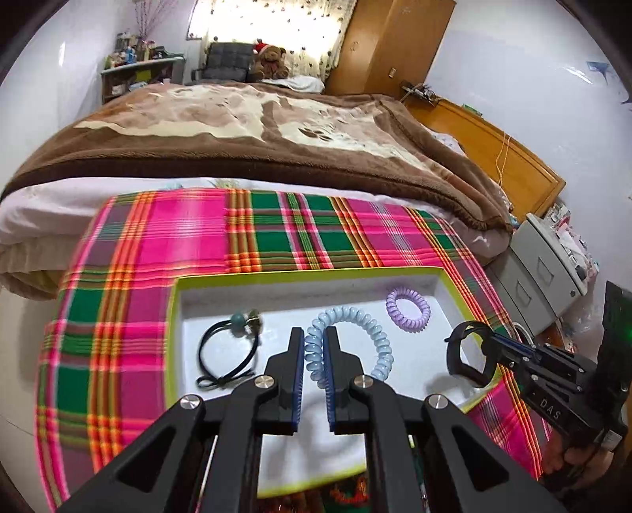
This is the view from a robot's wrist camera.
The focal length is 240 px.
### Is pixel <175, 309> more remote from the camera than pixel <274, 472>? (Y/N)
Y

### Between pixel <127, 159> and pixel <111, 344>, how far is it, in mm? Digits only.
371

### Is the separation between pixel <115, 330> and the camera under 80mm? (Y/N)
N

